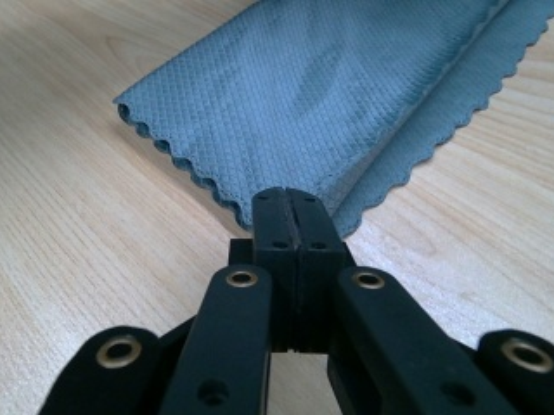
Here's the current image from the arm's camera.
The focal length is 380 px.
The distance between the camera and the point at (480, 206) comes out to 13.6 cm.
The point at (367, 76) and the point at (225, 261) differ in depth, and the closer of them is the point at (225, 261).
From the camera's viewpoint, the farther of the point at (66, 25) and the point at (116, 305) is the point at (66, 25).
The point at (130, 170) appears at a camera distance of 15.1 cm.
